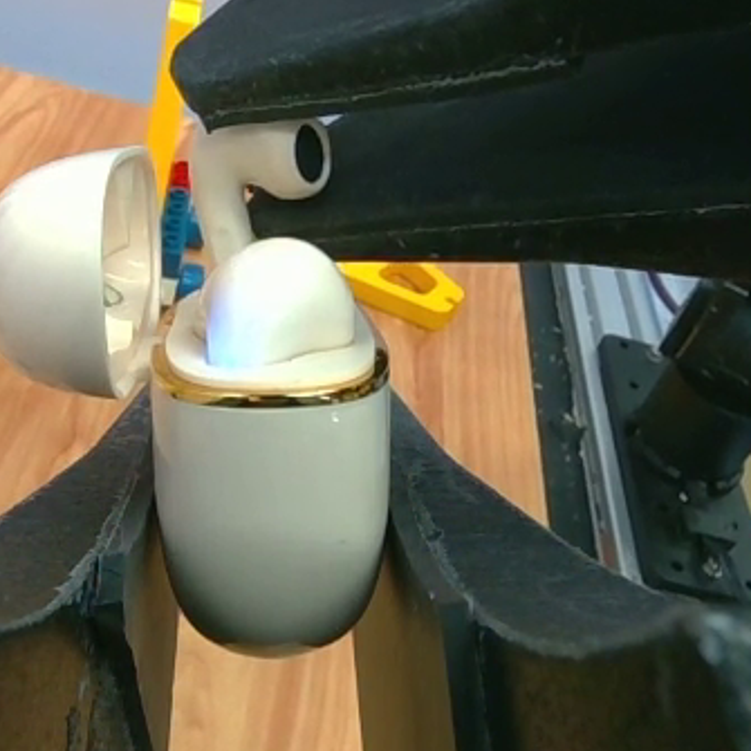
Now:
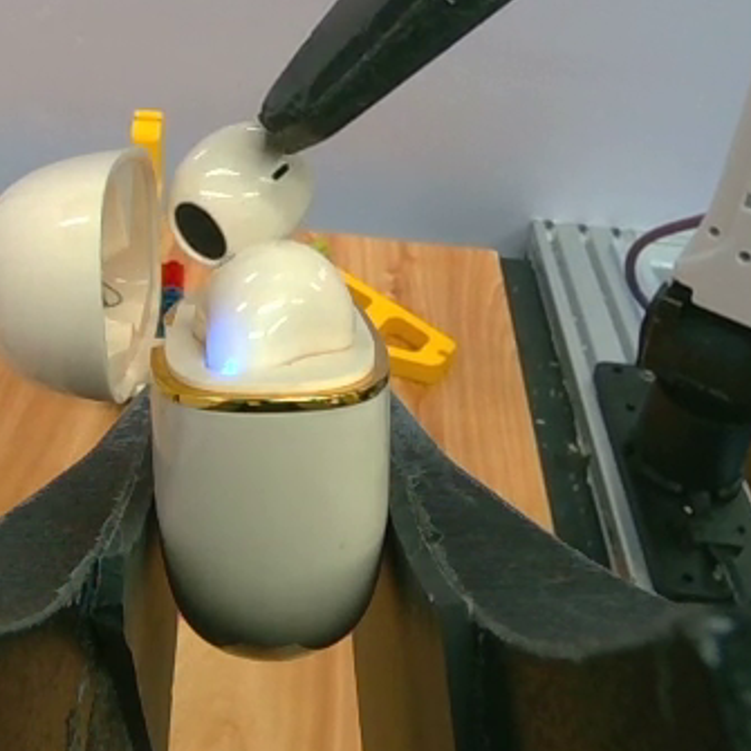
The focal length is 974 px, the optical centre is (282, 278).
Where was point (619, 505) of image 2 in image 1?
[613, 482]
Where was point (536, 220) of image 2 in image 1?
hidden
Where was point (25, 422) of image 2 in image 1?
hidden
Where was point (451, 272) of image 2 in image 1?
hidden
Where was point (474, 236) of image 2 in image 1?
hidden
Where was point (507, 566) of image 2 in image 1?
on the gripper
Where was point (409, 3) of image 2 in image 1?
moved
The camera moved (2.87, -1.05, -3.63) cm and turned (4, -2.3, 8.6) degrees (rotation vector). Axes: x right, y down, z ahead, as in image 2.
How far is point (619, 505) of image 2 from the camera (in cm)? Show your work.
Match in image 1: (613, 482)
Lens distortion: small
With the camera's turn undone = (613, 482) rotated by (-4, 2.3, -8.6) degrees = (696, 501)
Shift in x = 696 − 619 = 77 px
Pixels from centre = 696 − 282 = 414 px
Depth = (focal length × move right − pixels from centre × move ahead) ÷ shift = (974 × 2.87 − 414 × (-3.63)) ÷ 77 = (2795.38 − (-1502.82)) ÷ 77 = 4298.2 ÷ 77 = 55.8 cm
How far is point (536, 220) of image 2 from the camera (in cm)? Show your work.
Match in image 1: hidden, so can't triangulate
Depth ≈ 85.3 cm
